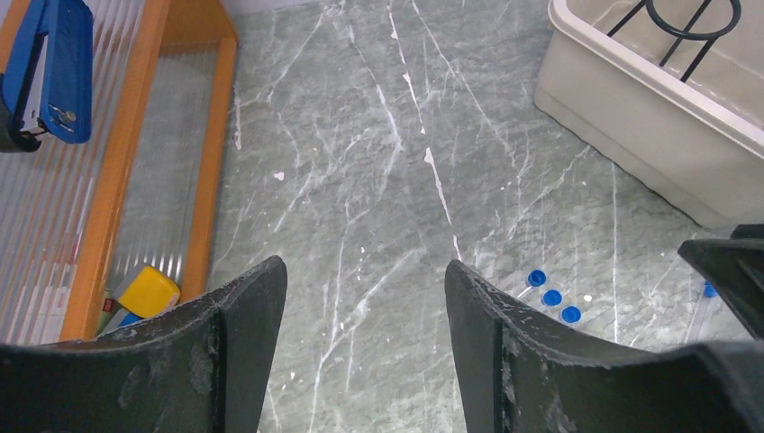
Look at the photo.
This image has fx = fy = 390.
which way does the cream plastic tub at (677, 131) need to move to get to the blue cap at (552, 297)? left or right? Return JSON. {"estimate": "left"}
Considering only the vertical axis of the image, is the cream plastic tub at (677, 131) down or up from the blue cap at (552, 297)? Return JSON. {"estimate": "up"}
